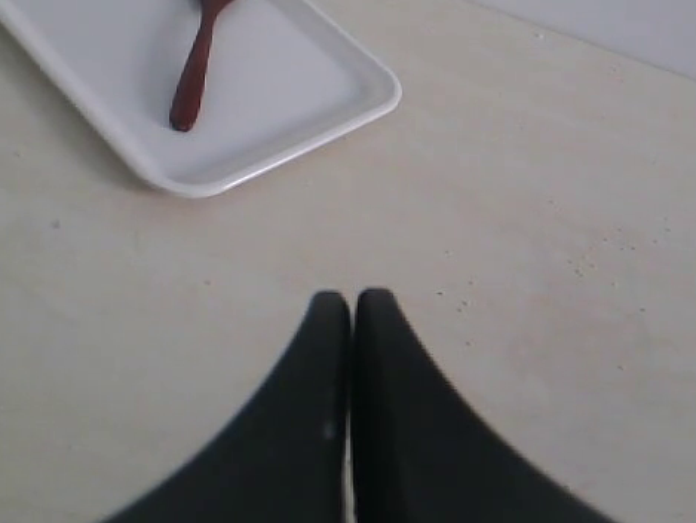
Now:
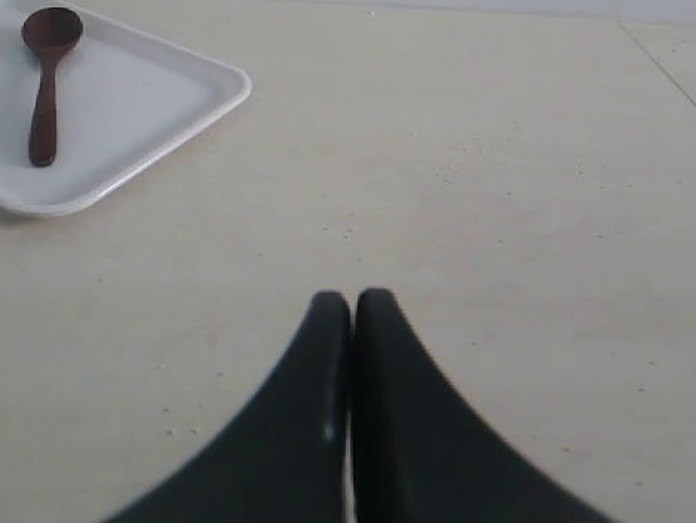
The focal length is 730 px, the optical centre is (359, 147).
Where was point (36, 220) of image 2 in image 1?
[161, 193]
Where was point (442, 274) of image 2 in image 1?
[551, 389]
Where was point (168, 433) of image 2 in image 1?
hidden
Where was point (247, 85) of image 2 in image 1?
[396, 94]
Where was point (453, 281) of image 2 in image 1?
[560, 402]
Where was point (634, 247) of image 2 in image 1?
out of view
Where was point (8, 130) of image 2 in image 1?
[155, 77]
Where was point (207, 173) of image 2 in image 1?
[336, 187]
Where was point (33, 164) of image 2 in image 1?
[172, 126]
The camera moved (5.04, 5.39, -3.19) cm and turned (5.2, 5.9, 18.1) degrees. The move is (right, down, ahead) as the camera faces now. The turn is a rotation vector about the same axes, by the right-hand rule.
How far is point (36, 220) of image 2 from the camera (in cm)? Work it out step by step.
Match in image 1: (161, 193)
Lens distortion: small
Corrected for the turn = (161, 193) rotated by (-5.2, -5.9, -18.1) degrees = (112, 336)
Shift in y = 336 - 220 = 116 px
Pixels from centre = 336 - 147 = 189 px
Depth = (focal length * move down - pixels from centre * move ahead) / shift = (730 * 5.39 - 189 * (-3.19)) / 116 = (3934.7 - (-602.91)) / 116 = 4537.61 / 116 = 39.1 cm
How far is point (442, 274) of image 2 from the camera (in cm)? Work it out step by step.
Match in image 1: (551, 389)
Lens distortion: small
Corrected for the turn = (551, 389) rotated by (-5.2, -5.9, -18.1) degrees = (554, 395)
Shift in y = 395 - 274 = 121 px
Pixels from centre = 395 - 147 = 248 px
Depth = (focal length * move down - pixels from centre * move ahead) / shift = (730 * 5.39 - 248 * (-3.19)) / 121 = (3934.7 - (-791.12)) / 121 = 4725.82 / 121 = 39.1 cm
